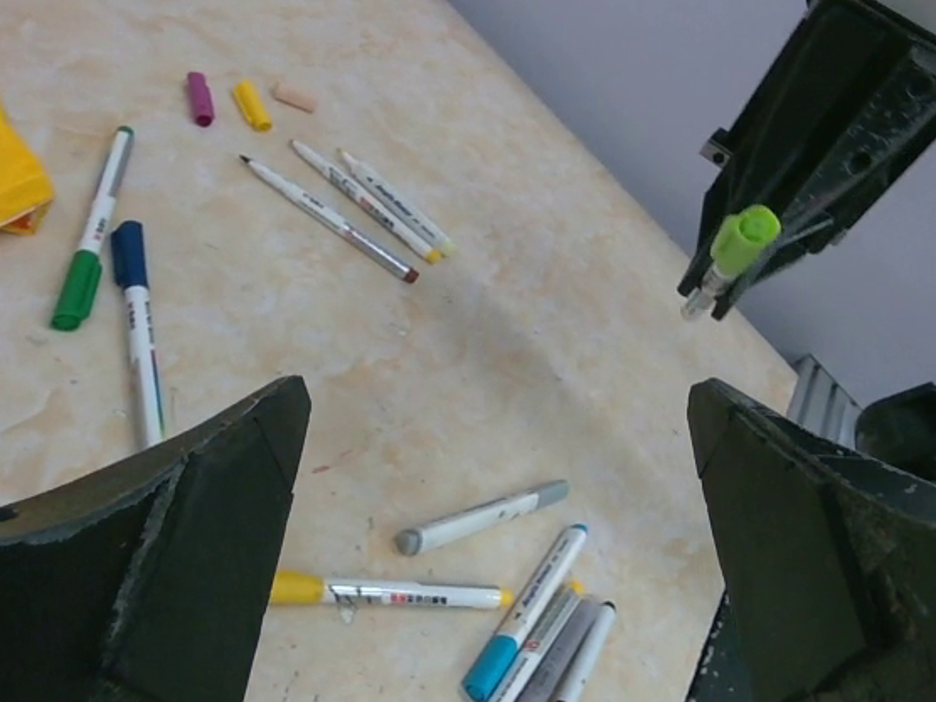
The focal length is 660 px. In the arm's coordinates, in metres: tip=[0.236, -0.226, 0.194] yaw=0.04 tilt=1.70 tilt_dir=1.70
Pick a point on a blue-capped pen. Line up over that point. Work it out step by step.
Blue-capped pen: pixel (137, 327)
Going straight down, the gripper lands at: (253, 661)
Gap right in the image ≈ -0.095 m
Gap up in the image ≈ 0.118 m
Image right, in the arm's axes = (cos(yaw), sin(yaw)) = (cos(0.04), sin(0.04)) = (0.999, 0.040)
Image up, in the arm's axes = (-sin(yaw), cos(yaw)) = (-0.040, 0.999)
Move = gap right × image right + gap up × image up = -0.095 × (0.999, 0.040) + 0.118 × (-0.040, 0.999) = (-0.100, 0.114) m
Goal = tip + move = (0.236, -0.226) + (-0.100, 0.114) = (0.136, -0.112) m
Distance to move = √((-0.100)² + 0.114²) = 0.152 m
Lined up before the move (within 0.02 m)? 0.152 ≥ 0.02, so no
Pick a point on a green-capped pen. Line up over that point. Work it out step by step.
Green-capped pen: pixel (91, 234)
Going straight down, the gripper lands at: (253, 661)
Gap right in the image ≈ -0.134 m
Gap up in the image ≈ 0.156 m
Image right, in the arm's axes = (cos(yaw), sin(yaw)) = (cos(0.04), sin(0.04)) = (0.999, 0.040)
Image up, in the arm's axes = (-sin(yaw), cos(yaw)) = (-0.040, 0.999)
Move = gap right × image right + gap up × image up = -0.134 × (0.999, 0.040) + 0.156 × (-0.040, 0.999) = (-0.140, 0.150) m
Goal = tip + move = (0.236, -0.226) + (-0.140, 0.150) = (0.096, -0.076) m
Distance to move = √((-0.140)² + 0.150²) = 0.205 m
Lined up before the move (within 0.02 m)? 0.205 ≥ 0.02, so no
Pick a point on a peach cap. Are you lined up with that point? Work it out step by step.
Peach cap: pixel (293, 98)
Going straight down, the gripper lands at: (253, 661)
Gap right in the image ≈ -0.087 m (measured parallel to the ground, though from here the point appears right of the landing spot)
Gap up in the image ≈ 0.369 m
Image right, in the arm's axes = (cos(yaw), sin(yaw)) = (cos(0.04), sin(0.04)) = (0.999, 0.040)
Image up, in the arm's axes = (-sin(yaw), cos(yaw)) = (-0.040, 0.999)
Move = gap right × image right + gap up × image up = -0.087 × (0.999, 0.040) + 0.369 × (-0.040, 0.999) = (-0.102, 0.365) m
Goal = tip + move = (0.236, -0.226) + (-0.102, 0.365) = (0.134, 0.139) m
Distance to move = √((-0.102)² + 0.365²) = 0.379 m
Lined up (within 0.02 m)? 0.379 ≥ 0.02, so no
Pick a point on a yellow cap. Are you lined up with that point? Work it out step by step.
Yellow cap: pixel (251, 106)
Going straight down, the gripper lands at: (253, 661)
Gap right in the image ≈ -0.107 m
Gap up in the image ≈ 0.326 m
Image right, in the arm's axes = (cos(yaw), sin(yaw)) = (cos(0.04), sin(0.04)) = (0.999, 0.040)
Image up, in the arm's axes = (-sin(yaw), cos(yaw)) = (-0.040, 0.999)
Move = gap right × image right + gap up × image up = -0.107 × (0.999, 0.040) + 0.326 × (-0.040, 0.999) = (-0.120, 0.321) m
Goal = tip + move = (0.236, -0.226) + (-0.120, 0.321) = (0.116, 0.095) m
Distance to move = √((-0.120)² + 0.321²) = 0.343 m
Lined up (within 0.02 m)? 0.343 ≥ 0.02, so no
